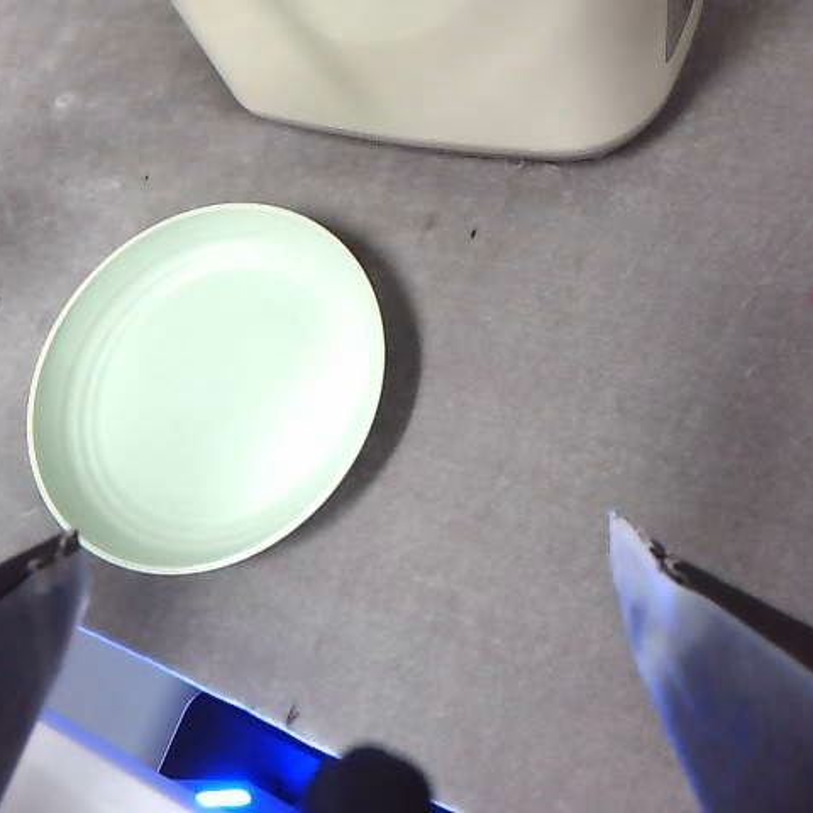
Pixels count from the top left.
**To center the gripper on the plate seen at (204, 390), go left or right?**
Left

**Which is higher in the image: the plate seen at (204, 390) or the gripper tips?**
The plate seen at (204, 390)

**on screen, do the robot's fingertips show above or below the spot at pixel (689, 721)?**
Above

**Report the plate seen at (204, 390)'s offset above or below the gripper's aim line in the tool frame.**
Down by 6.4 centimeters

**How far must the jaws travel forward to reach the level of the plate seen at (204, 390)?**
25.7 centimeters

